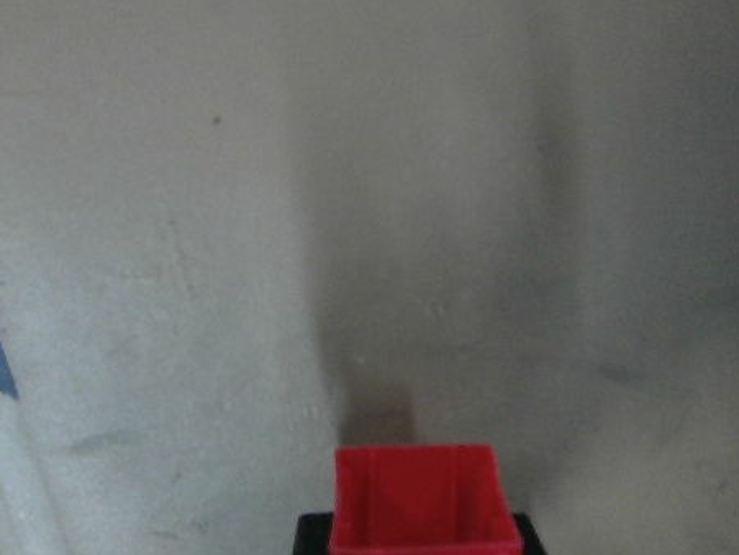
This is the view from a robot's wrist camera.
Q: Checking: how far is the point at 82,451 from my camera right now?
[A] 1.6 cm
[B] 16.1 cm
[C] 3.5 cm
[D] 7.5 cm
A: [B]
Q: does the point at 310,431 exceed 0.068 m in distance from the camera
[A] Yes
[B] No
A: [A]
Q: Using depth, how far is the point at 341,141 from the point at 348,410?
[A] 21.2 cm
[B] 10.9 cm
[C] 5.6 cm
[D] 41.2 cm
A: [C]
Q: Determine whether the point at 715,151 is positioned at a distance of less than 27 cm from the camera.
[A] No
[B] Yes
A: [B]
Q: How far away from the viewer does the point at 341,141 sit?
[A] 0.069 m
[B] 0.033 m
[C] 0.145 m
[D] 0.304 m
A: [C]
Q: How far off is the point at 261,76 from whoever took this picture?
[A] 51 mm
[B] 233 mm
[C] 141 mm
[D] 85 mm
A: [C]
